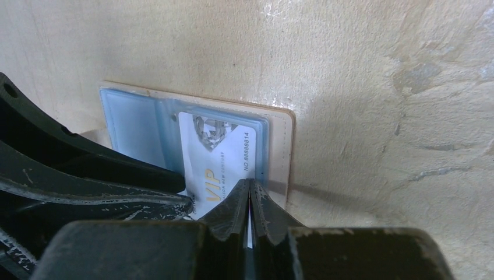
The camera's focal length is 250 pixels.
The side of the gripper that the white credit card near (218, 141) is on is the left.
For the fingertips to be even with the white credit card, the arm must advance twenty-three millimetres.
